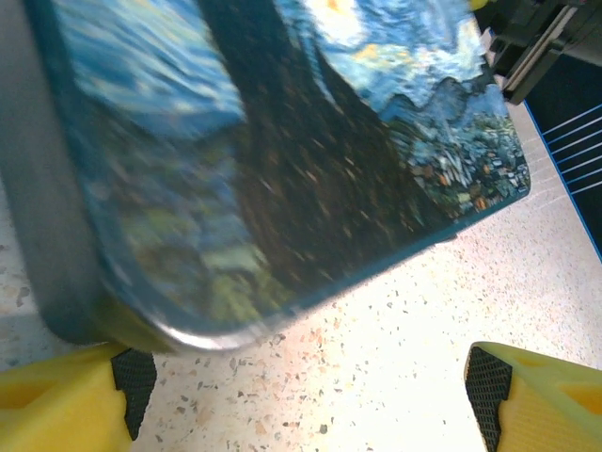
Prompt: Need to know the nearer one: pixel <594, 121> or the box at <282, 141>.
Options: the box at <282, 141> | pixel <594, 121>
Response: the box at <282, 141>

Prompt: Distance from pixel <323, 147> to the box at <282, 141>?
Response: 1.0 cm

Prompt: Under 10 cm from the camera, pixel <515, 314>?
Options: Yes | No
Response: No

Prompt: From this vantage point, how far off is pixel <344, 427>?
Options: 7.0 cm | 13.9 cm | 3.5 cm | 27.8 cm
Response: 13.9 cm

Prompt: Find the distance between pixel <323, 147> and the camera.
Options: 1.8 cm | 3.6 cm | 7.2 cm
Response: 7.2 cm

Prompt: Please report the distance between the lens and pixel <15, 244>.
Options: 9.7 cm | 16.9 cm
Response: 9.7 cm

